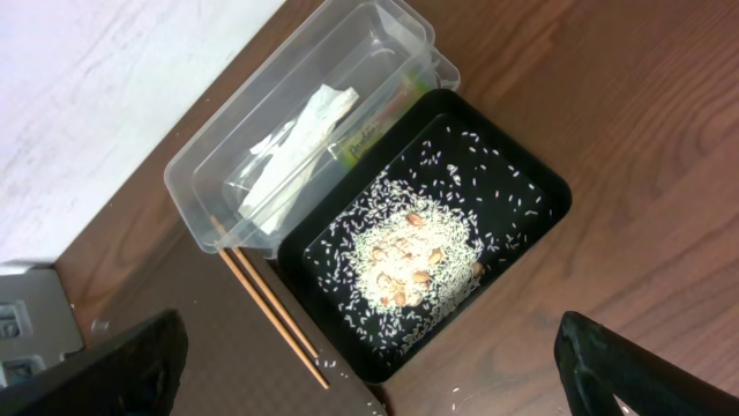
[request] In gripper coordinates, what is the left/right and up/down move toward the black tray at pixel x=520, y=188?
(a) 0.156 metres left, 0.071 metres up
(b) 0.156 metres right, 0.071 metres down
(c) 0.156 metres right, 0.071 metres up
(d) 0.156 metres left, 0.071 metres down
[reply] b
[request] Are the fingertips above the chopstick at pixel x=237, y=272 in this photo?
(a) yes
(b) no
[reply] b
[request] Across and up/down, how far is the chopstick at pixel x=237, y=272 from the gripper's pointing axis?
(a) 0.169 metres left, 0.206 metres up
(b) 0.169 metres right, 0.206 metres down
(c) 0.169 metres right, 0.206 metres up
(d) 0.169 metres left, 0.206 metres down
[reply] d
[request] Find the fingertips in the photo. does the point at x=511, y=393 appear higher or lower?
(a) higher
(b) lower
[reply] b
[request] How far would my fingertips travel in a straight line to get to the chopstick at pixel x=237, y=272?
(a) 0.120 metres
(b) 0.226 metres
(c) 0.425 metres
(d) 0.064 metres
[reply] c
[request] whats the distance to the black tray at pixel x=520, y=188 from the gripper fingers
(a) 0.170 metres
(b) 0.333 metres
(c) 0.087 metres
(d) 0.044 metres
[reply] b
